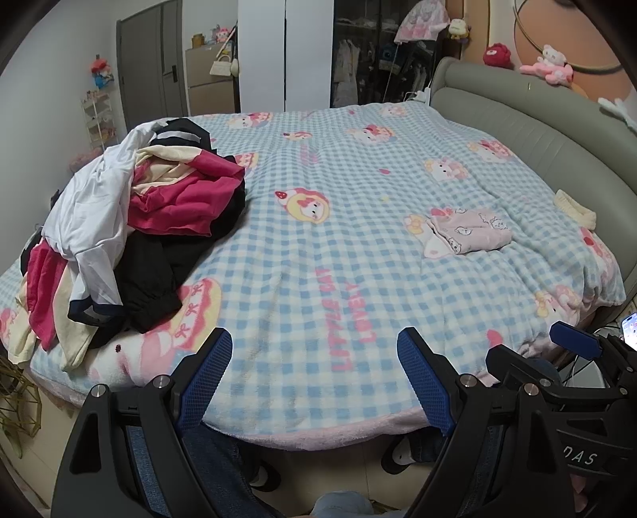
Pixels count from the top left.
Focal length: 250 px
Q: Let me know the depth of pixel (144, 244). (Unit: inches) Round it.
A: ~12 inches.
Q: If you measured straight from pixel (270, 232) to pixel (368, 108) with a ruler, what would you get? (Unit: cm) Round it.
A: ~108 centimetres.
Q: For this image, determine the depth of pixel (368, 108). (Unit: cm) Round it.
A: ~109 centimetres.
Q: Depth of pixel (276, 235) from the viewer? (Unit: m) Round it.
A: ~0.43 metres.
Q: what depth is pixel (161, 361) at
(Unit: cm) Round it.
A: ~24 centimetres.
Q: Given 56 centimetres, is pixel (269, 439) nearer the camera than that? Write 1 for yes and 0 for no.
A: 1
